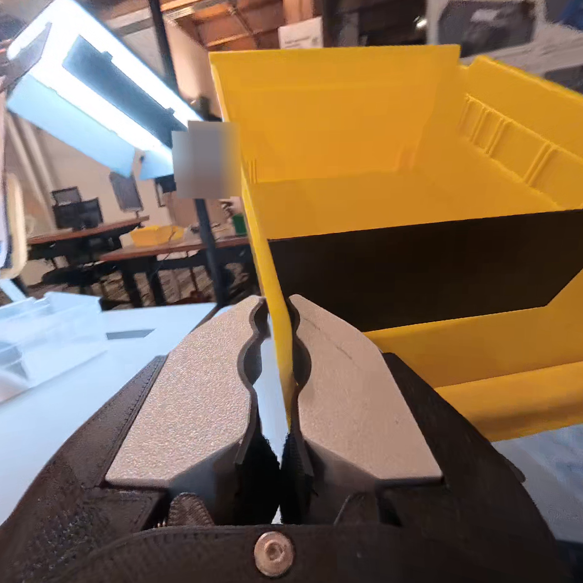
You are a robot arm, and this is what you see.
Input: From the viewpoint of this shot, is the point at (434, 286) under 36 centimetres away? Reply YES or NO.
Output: YES
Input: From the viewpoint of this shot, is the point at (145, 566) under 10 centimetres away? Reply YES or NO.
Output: YES
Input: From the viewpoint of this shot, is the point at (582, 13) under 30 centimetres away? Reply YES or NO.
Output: NO
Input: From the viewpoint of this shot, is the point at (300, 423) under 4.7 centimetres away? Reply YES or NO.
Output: NO
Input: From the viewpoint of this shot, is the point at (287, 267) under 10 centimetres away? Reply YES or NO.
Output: NO
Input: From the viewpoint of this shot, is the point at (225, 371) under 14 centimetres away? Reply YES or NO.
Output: YES
